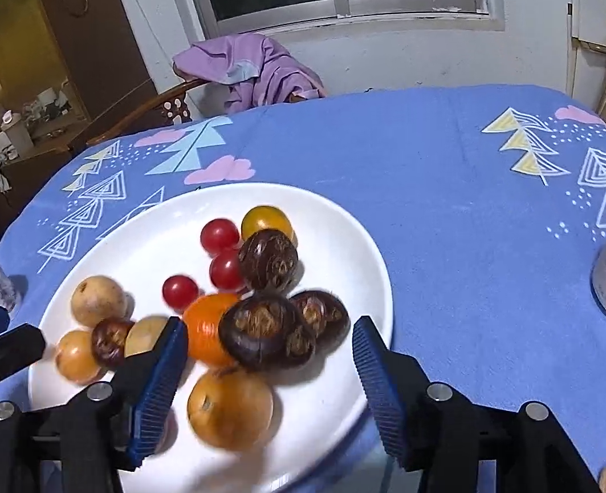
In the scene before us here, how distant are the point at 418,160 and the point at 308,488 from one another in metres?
0.296

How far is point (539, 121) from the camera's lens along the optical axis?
333mm

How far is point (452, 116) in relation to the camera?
0.375m

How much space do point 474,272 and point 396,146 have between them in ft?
0.569

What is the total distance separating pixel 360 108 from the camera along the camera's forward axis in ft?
1.374

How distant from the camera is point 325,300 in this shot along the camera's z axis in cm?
19.8

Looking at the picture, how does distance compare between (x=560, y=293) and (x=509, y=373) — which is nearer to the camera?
(x=509, y=373)

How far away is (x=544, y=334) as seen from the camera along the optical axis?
18.1 cm

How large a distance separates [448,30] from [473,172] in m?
0.997

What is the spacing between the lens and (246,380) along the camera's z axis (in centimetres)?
15.5

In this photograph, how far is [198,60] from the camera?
936 mm

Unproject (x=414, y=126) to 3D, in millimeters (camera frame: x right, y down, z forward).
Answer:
(129, -134, 371)

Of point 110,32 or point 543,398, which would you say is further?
point 110,32

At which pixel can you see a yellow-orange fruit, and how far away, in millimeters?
(229,407), 146 millimeters

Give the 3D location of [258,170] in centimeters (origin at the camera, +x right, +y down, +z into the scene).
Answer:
(-4.7, -8.1, 36.8)

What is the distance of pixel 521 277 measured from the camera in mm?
214

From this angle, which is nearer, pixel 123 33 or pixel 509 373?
pixel 509 373

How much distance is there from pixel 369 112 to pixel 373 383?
37.6 cm

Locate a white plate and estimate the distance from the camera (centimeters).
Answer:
[132, 245], 28.3 centimeters
